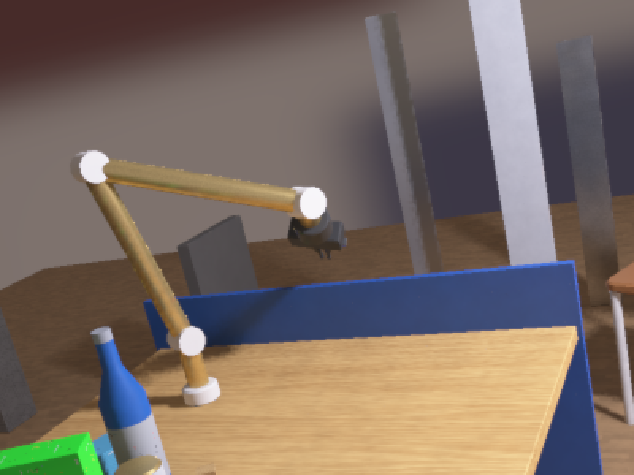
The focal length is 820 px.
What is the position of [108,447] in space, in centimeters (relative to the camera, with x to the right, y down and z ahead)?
(-35.8, 36.0, 136.9)

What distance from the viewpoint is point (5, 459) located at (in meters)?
1.083

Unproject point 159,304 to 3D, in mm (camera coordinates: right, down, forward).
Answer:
(-311, 134, 1600)

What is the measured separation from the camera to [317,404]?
1532 millimetres

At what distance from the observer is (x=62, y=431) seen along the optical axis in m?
1.674

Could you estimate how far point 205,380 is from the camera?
5.438 feet

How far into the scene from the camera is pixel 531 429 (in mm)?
1271

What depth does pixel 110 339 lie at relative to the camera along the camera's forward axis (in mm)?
1235

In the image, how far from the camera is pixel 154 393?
69.82 inches

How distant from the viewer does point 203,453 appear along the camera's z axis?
4.697 ft

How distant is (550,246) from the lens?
2.636 m
